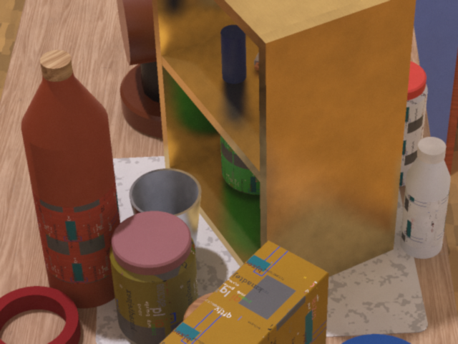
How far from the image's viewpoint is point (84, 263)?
1.338 meters

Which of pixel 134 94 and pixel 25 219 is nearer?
pixel 25 219

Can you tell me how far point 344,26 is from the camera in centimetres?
118.4

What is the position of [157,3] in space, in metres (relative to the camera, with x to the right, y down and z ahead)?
(-0.079, -0.185, 1.374)

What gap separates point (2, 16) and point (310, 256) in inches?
88.28

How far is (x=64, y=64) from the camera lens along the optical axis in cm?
120.4

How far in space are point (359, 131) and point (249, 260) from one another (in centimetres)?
27.8

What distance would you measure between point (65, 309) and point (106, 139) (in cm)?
21.1

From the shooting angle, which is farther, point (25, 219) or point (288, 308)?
point (25, 219)

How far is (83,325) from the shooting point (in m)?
1.369

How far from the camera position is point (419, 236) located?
140.6 cm

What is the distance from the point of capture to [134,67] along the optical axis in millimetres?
1656

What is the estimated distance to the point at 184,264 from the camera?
4.201 feet

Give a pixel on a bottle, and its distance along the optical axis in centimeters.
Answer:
[71, 183], 126.0 centimeters

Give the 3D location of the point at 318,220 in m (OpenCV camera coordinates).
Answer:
(0.096, 0.052, 1.341)

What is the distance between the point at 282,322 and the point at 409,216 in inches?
16.50

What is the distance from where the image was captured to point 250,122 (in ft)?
4.361

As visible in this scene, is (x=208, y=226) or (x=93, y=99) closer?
(x=93, y=99)

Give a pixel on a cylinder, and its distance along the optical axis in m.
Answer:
(233, 54), 1.353 m
